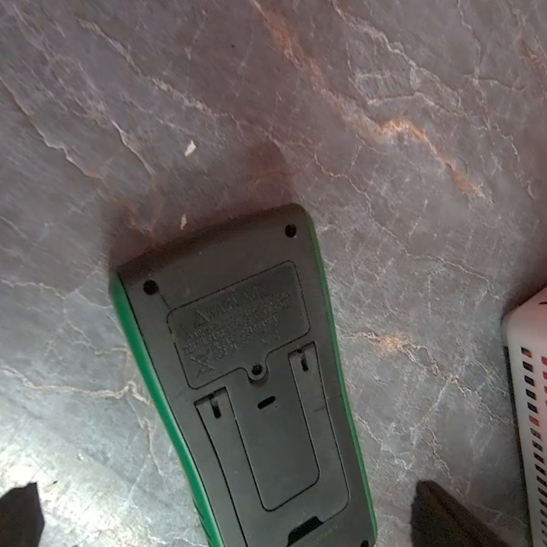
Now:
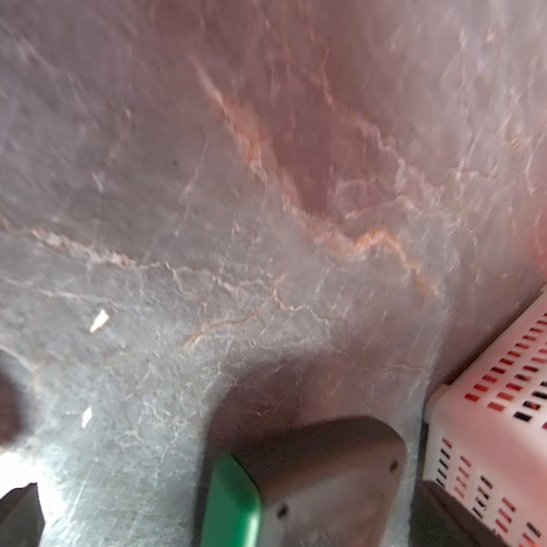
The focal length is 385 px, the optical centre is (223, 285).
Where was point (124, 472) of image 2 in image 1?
hidden
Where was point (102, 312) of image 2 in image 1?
[192, 142]
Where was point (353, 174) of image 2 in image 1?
[369, 69]
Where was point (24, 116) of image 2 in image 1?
[149, 10]
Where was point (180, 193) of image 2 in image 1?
[237, 66]
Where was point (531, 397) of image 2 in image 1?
out of view
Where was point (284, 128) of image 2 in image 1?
[306, 28]
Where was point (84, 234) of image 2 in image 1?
[180, 85]
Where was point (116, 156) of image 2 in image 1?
[197, 37]
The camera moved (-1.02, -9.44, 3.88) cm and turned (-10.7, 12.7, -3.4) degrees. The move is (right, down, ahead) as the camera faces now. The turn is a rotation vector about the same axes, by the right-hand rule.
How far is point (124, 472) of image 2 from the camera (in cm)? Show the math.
Same point in image 1: hidden, so can't triangulate
Estimated depth: about 12.9 cm
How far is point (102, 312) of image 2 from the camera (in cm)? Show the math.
Same point in image 1: (192, 142)
Lens distortion: small, but non-square pixels can throw off triangulation
Estimated depth: about 10.5 cm
